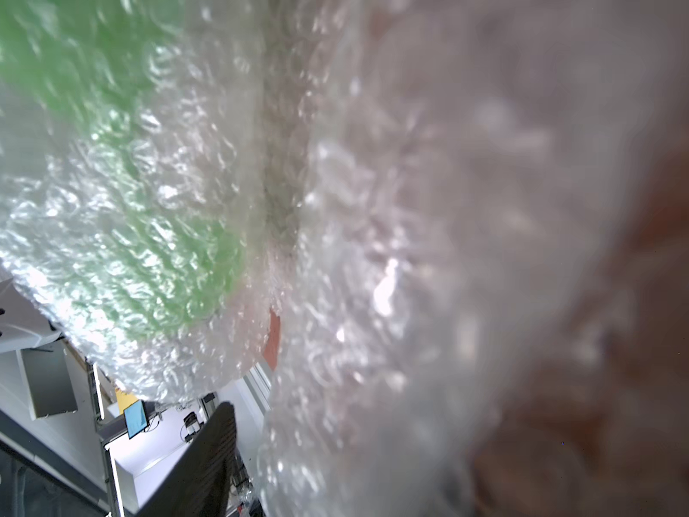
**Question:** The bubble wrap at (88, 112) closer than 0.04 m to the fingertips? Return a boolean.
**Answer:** false

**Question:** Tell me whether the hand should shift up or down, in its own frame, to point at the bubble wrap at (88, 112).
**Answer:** up

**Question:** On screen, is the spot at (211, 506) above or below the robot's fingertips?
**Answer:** below

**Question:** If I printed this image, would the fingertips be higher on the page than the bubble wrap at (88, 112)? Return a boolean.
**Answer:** false

